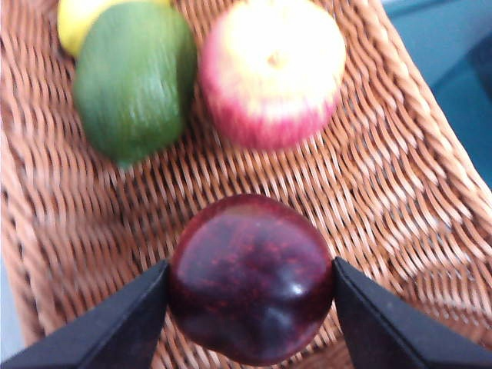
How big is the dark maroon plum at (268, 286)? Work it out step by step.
Real span ≈ 5.1 cm
Edges: (178, 246), (327, 313)
Span in the image = √((327 − 178)² + (313 − 246)²) = 163 px
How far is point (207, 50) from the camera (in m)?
0.156
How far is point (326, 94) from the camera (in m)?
0.153
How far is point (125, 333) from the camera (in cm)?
8.8
